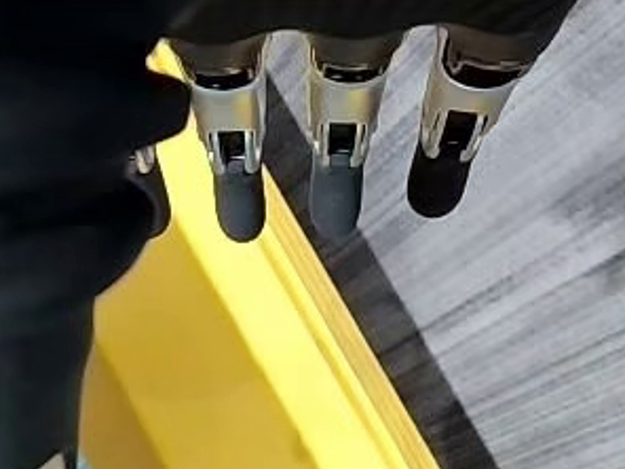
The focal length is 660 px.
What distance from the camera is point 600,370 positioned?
25.42 inches

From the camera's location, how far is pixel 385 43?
141 millimetres

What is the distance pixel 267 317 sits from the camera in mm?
614

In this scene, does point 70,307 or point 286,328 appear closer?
point 70,307

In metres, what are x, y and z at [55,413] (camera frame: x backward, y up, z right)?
(-0.062, -0.017, -0.025)

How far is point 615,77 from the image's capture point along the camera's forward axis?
61.2 cm

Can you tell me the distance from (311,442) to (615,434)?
0.302 m

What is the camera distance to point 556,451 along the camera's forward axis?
68.1cm

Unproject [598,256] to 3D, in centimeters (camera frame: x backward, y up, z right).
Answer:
(-63.6, -2.2, 26.9)

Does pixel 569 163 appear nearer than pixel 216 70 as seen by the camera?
No

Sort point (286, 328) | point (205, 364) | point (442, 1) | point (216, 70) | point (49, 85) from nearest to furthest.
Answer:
point (49, 85) < point (442, 1) < point (216, 70) < point (286, 328) < point (205, 364)

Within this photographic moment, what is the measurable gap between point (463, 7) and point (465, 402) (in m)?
0.700

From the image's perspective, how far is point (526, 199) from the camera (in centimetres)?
67.0

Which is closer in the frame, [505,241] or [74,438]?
[74,438]

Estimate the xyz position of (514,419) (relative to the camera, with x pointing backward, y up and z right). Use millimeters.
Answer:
(-705, -200, 218)

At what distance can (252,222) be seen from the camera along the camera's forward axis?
0.184 metres

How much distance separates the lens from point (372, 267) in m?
0.787

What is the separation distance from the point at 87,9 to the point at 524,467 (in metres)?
0.748

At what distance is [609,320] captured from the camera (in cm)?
63.5

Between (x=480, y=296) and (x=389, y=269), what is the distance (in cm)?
11.2

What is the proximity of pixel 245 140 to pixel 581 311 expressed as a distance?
56.7 cm

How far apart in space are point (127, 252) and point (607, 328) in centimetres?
65.4

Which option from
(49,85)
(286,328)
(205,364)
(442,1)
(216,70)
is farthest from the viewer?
(205,364)
